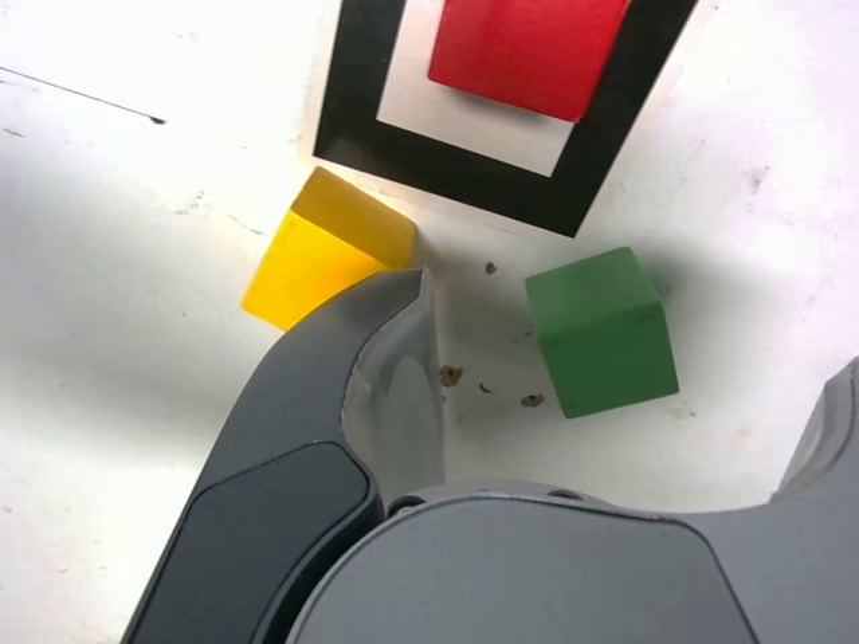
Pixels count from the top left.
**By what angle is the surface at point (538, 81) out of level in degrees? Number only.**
3

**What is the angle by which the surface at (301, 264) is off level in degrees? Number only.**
2

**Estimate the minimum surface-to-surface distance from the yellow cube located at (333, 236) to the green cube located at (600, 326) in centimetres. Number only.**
4.5

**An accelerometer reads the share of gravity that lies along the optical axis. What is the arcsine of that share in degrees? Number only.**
56

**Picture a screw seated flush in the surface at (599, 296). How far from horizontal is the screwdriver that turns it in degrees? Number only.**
1

